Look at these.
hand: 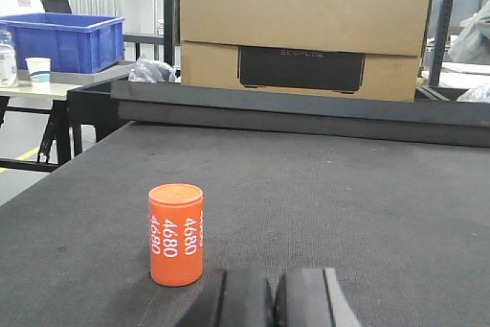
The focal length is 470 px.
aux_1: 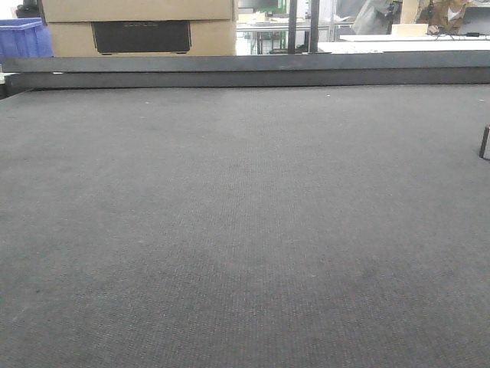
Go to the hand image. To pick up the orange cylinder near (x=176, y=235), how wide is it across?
To grasp the orange cylinder near (x=176, y=235), the gripper must open about 0.044 metres.

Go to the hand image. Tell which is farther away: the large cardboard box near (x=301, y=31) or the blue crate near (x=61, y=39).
Out of the large cardboard box near (x=301, y=31) and the blue crate near (x=61, y=39), the one further from the camera is the blue crate.

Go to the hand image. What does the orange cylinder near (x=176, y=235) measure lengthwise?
The estimate for the length of the orange cylinder near (x=176, y=235) is 0.090 metres.

